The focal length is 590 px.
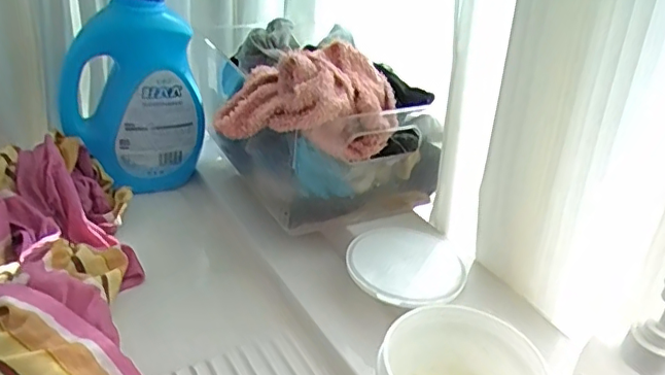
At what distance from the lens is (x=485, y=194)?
57.2 centimetres

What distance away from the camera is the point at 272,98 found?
1.907 ft

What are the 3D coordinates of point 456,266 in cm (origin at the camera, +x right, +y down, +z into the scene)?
(12.7, 8.1, 60.7)

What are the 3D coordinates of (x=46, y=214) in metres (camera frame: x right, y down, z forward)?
(-0.306, 0.029, 0.632)

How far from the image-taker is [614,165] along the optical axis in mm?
462

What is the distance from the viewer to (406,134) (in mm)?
636

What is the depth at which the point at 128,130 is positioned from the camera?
28.78 inches

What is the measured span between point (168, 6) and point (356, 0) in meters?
0.275

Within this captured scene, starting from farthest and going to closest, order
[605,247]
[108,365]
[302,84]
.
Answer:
[302,84], [605,247], [108,365]

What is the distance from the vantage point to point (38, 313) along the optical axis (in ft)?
1.476

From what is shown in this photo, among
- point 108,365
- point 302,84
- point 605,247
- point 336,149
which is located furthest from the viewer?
point 336,149

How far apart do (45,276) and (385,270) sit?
1.010ft

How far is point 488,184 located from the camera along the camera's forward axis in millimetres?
563

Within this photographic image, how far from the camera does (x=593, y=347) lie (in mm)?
364

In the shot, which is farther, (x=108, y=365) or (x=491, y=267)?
(x=491, y=267)

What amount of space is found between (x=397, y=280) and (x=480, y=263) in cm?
10.5

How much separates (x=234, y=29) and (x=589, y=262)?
629mm

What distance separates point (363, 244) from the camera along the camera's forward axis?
24.90 inches

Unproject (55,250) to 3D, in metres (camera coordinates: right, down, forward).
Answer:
(-0.246, 0.056, 0.524)

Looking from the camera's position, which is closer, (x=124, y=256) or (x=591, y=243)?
(x=591, y=243)

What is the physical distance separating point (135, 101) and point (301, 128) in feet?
0.912

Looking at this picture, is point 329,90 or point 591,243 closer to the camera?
point 591,243

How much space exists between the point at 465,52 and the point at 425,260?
21.3cm
